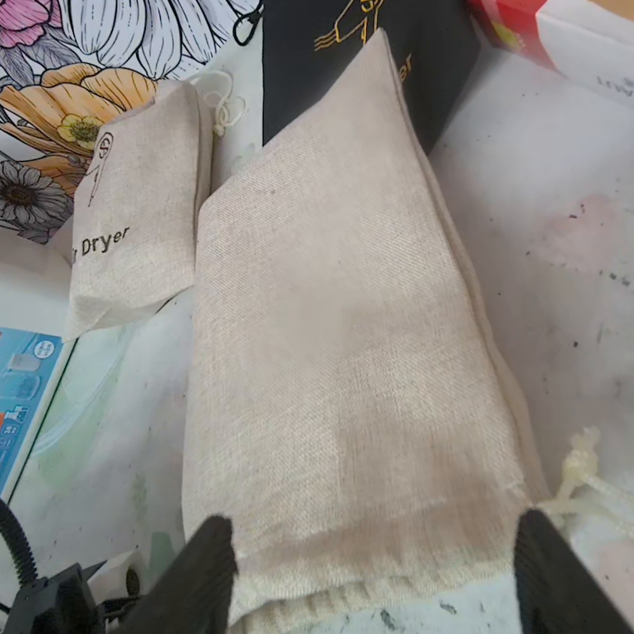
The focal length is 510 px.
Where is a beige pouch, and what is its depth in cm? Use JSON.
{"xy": [359, 429], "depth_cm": 19.8}
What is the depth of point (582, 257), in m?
0.22
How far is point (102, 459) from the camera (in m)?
0.44
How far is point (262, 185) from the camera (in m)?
0.28
